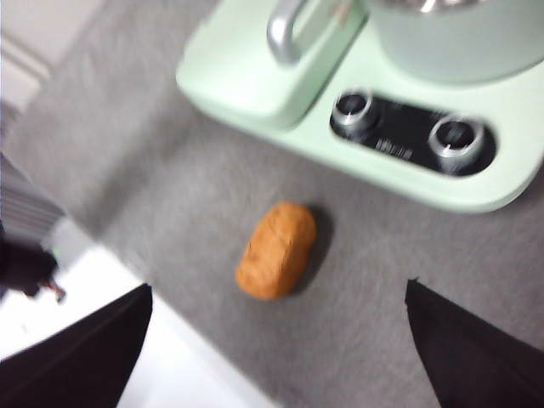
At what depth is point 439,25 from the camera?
0.823ft

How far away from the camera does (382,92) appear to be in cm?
32.6

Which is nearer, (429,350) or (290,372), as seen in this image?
(429,350)

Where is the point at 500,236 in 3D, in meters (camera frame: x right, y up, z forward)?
(0.170, -0.026, 0.296)

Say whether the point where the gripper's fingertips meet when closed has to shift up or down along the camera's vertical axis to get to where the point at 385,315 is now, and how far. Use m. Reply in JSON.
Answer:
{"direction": "down", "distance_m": 0.062}

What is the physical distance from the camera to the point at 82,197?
1.826ft

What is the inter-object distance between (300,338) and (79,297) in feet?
1.002

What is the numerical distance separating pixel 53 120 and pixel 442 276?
0.675 metres

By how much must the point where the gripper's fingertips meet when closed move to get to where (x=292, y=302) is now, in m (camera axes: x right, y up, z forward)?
(0.012, -0.062, 0.230)

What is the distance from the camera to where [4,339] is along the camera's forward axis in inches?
20.53

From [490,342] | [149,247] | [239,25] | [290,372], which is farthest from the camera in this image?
[149,247]

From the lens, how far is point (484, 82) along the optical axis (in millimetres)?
286

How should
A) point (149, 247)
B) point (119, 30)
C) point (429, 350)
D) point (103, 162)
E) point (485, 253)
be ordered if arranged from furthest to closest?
point (119, 30), point (103, 162), point (149, 247), point (485, 253), point (429, 350)

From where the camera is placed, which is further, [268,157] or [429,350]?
[268,157]

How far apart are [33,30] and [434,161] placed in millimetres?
1460

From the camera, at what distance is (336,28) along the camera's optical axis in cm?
34.2

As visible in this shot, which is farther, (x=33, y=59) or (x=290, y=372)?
(x=33, y=59)

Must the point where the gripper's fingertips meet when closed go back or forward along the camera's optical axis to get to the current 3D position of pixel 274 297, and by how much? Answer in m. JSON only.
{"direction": "forward", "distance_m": 0.209}

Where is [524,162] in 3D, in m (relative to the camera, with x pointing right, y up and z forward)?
(0.163, 0.027, 0.256)

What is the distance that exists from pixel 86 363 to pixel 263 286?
0.794ft

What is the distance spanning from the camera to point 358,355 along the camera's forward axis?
31.1 cm

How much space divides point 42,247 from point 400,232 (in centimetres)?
48.0

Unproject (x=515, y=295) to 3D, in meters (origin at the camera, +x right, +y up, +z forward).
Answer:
(0.170, -0.067, 0.277)

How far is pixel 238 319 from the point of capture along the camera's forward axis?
0.372 meters

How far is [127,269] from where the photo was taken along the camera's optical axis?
464 mm

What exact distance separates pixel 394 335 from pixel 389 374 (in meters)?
0.029

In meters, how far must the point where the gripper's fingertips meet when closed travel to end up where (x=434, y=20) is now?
0.217
